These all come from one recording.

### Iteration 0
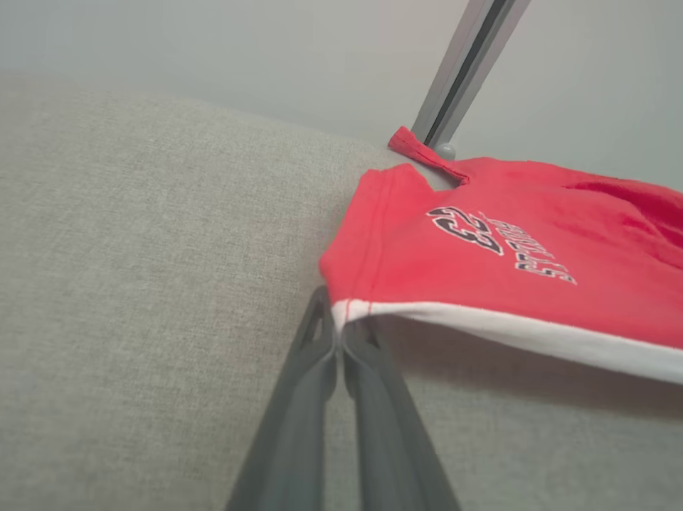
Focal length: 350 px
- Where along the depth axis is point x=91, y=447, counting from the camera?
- 10.4 centimeters

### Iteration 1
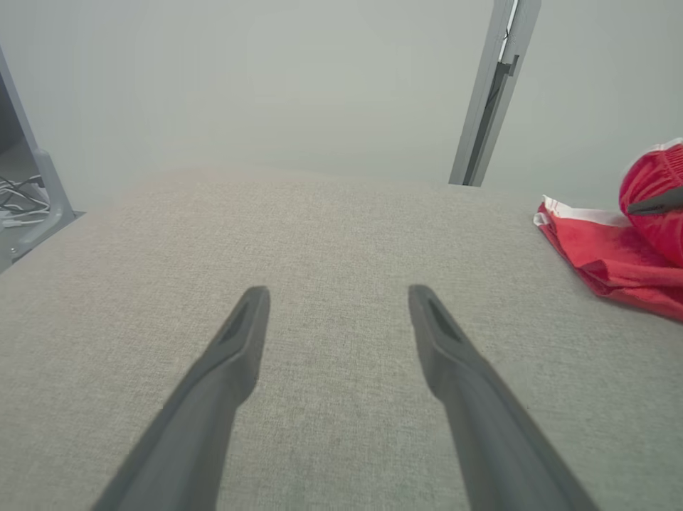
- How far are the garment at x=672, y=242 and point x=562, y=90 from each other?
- 49.3 centimeters
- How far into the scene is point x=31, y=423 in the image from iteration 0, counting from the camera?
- 10.5 centimeters
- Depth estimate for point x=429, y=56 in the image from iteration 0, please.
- 47.8 centimeters
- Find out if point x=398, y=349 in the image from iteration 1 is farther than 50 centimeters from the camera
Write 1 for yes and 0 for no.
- 0
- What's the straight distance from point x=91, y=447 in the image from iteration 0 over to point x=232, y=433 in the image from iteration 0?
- 4.3 centimeters
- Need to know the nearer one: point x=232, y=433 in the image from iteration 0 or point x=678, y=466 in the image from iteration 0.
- Point x=232, y=433 in the image from iteration 0
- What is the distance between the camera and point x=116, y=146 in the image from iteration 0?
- 20.3 centimeters
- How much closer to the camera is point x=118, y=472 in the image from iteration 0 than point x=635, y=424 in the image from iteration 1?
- 7.6 centimeters
